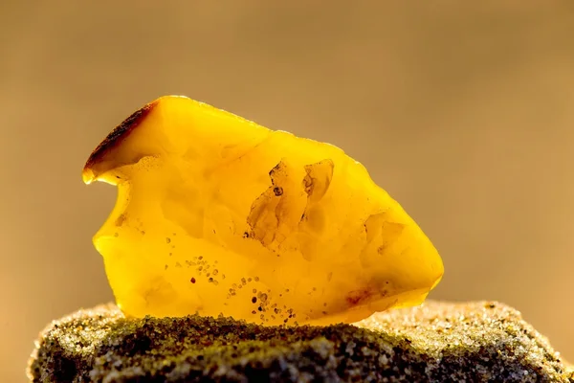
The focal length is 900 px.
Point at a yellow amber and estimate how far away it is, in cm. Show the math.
Position in the image: (249, 222)
Edges: (85, 179), (441, 274)
Size in pixels = √((441 - 85)² + (274 - 179)²) = 368 px
Real size ≈ 3.0 cm
Distance = focal length · real size / size in pixels = 900 · 3.0 / 368 = 7.3 cm
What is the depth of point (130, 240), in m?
0.075
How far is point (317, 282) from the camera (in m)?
0.073
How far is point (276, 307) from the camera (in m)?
0.074
